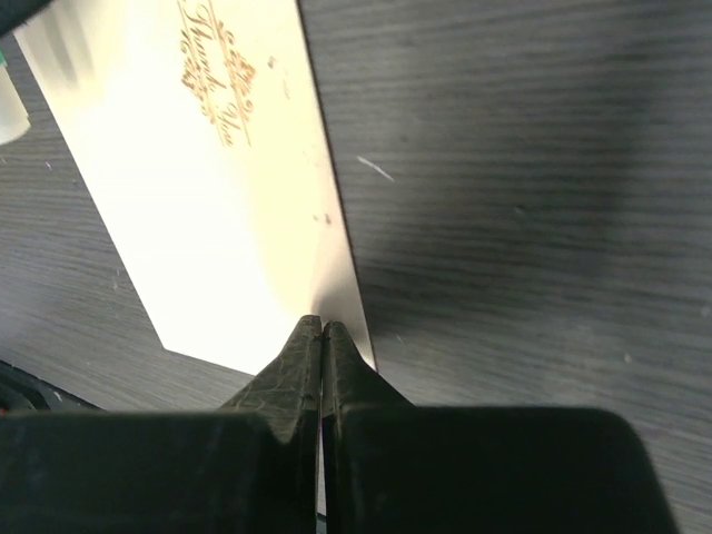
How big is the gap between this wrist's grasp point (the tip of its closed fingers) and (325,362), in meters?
0.04

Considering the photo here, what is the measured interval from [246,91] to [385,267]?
56 mm

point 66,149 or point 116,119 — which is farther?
point 66,149

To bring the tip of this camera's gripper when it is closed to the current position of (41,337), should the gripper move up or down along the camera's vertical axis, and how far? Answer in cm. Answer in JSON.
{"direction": "down", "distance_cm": 2.5}

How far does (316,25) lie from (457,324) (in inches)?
3.04

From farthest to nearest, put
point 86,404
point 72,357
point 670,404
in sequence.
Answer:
point 86,404
point 72,357
point 670,404

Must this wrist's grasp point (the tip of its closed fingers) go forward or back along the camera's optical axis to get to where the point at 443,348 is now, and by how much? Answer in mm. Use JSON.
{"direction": "back", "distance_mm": 18}

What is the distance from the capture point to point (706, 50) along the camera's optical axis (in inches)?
2.90

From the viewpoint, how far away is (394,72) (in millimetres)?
97

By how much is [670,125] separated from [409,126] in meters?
0.05

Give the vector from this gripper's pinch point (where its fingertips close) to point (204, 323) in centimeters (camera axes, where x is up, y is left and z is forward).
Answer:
(-0.2, 4.9, 3.6)

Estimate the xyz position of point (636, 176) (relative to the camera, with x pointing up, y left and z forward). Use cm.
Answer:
(1.6, -4.9, 8.7)

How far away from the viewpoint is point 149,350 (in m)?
0.22

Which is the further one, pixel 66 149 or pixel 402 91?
pixel 66 149

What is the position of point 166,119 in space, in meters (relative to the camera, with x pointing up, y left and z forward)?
(0.042, 0.054, 0.135)

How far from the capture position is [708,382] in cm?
10.0

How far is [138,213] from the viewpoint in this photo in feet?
0.55

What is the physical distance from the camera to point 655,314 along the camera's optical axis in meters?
0.10

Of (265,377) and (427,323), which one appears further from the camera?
(427,323)

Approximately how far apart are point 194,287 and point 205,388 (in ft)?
0.21

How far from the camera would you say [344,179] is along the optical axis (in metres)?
0.12

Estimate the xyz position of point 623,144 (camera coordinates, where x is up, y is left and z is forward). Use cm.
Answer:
(2.1, -4.6, 8.5)

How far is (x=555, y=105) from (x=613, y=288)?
0.04m

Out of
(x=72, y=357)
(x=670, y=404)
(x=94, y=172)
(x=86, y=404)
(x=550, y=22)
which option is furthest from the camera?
(x=86, y=404)

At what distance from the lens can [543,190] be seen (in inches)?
3.78

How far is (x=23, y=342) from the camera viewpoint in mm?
316

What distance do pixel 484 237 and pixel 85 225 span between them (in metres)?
0.16
